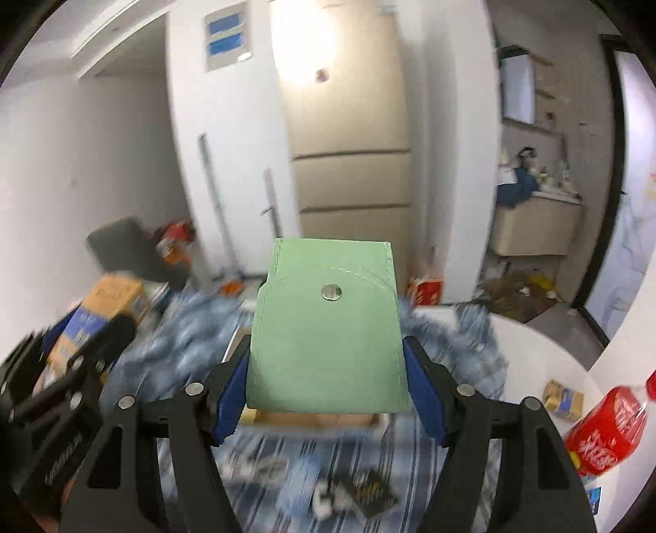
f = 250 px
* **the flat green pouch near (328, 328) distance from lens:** 11.1 cm
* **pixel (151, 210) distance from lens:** 251.1 cm
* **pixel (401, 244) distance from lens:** 118.3 cm
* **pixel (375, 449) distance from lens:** 26.5 cm
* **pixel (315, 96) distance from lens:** 84.2 cm
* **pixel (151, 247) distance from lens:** 97.2 cm
